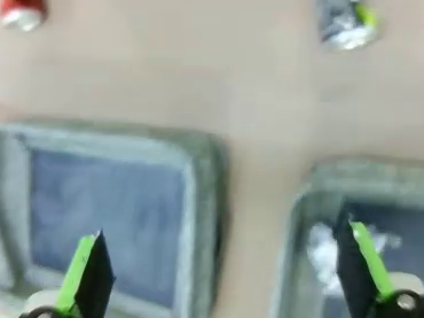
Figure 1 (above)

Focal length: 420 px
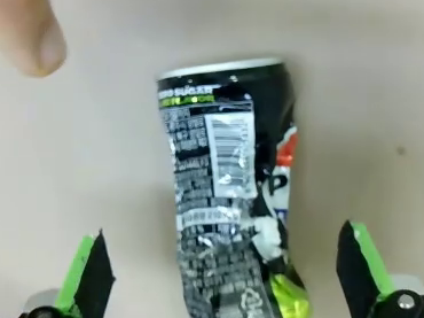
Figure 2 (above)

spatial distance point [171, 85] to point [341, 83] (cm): 7.9
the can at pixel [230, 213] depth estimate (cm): 14.7
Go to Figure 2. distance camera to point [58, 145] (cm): 19.8
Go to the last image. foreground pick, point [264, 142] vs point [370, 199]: point [264, 142]
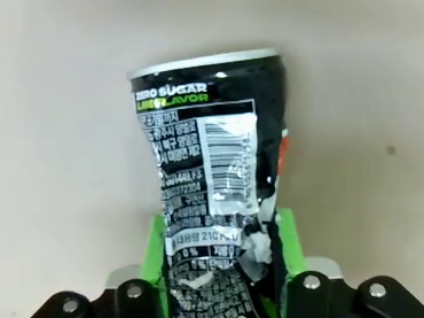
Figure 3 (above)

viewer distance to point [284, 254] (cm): 12.0
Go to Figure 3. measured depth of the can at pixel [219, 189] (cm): 12.5
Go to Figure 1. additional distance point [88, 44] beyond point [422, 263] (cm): 10.4
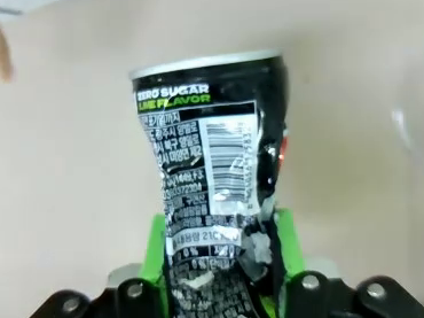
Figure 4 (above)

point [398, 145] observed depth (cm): 24.8
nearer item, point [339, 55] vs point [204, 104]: point [204, 104]
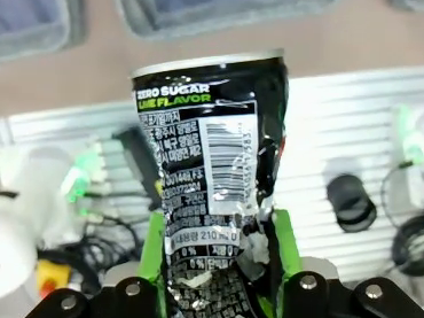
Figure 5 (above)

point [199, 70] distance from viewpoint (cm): 11.8
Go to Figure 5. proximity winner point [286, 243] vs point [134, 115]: point [286, 243]
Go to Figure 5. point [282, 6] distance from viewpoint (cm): 53.8
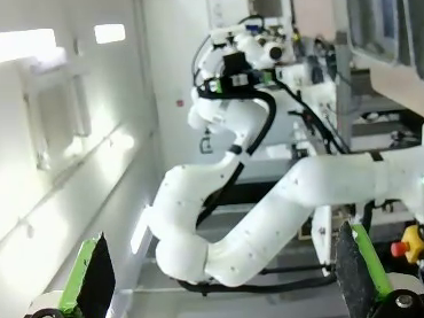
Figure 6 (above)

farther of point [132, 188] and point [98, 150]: point [132, 188]
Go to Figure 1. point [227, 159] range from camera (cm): 41.2
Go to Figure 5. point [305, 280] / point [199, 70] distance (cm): 6.5
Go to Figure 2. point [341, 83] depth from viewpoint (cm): 17.4
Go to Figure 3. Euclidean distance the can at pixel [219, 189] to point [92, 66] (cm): 7.5
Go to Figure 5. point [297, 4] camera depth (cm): 52.2
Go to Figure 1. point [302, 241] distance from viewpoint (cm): 37.7
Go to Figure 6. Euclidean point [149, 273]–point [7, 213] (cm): 237.2
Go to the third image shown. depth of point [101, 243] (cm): 17.4
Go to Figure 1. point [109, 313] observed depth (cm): 45.3
